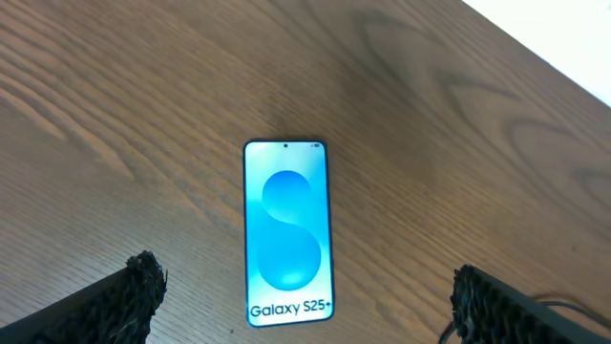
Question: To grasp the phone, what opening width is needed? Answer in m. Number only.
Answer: 0.074

